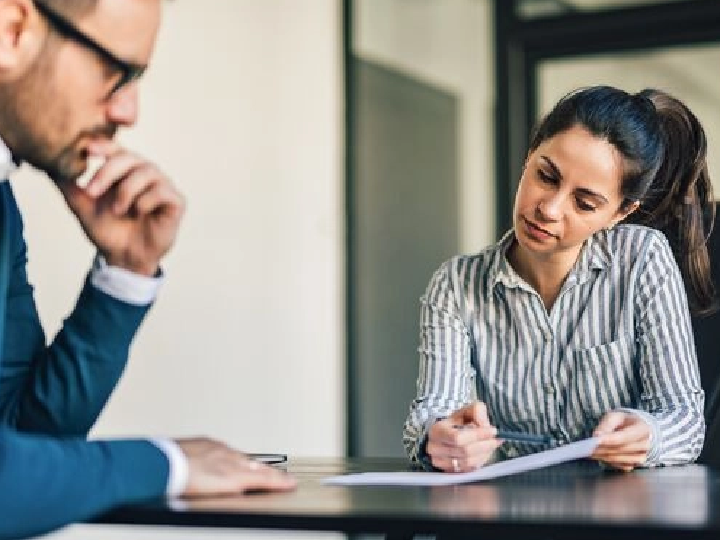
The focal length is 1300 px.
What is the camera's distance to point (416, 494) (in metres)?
1.33

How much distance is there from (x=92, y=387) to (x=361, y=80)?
3240 millimetres

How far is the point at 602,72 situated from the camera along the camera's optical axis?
4286 millimetres

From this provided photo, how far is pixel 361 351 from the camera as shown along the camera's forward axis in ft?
15.1

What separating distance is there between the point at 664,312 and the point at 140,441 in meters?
0.86

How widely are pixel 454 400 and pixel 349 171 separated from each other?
2.80 meters

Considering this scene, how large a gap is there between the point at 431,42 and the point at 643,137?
2.68m

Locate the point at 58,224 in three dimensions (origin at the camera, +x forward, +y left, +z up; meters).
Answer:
(3.25, 0.75, 0.11)

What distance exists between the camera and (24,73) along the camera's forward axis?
1323 millimetres

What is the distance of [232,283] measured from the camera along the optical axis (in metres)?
4.01

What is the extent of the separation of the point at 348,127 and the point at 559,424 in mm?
2851

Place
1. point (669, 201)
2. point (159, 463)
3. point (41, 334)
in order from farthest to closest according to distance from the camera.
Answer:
1. point (669, 201)
2. point (41, 334)
3. point (159, 463)

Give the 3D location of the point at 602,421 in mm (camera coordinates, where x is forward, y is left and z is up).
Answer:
(1605, -302, -188)

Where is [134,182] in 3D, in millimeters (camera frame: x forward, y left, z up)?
(1457, 251, 97)

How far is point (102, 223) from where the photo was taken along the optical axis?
4.87ft

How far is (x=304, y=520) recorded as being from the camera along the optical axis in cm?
116

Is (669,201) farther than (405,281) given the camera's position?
No

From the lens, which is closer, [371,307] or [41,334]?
[41,334]

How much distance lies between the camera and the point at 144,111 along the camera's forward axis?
3.59m

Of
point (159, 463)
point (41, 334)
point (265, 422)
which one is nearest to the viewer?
point (159, 463)

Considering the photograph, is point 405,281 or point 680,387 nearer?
point 680,387

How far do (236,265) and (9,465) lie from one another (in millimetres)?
2877

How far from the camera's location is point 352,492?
1.36m
